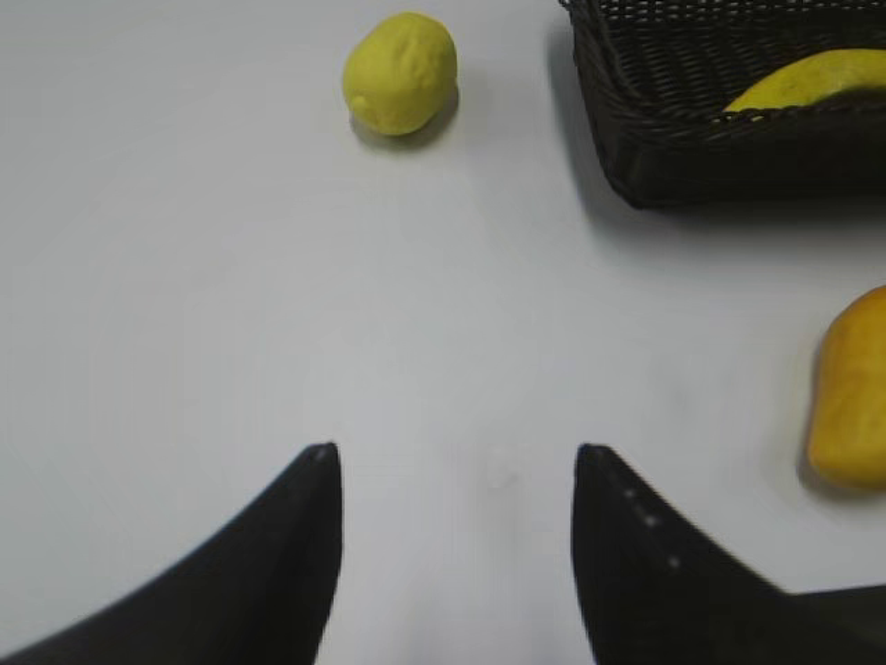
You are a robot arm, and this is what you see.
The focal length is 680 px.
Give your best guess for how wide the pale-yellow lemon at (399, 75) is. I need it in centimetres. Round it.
Around 7 centimetres, I'd say.
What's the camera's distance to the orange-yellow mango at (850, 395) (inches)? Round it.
Approximately 12 inches.
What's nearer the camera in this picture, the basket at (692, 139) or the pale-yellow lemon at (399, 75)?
The basket is nearer the lens.
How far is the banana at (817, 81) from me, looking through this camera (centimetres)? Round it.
Estimated at 39 centimetres.
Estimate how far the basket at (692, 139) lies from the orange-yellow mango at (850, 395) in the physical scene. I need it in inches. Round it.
Just about 5 inches.
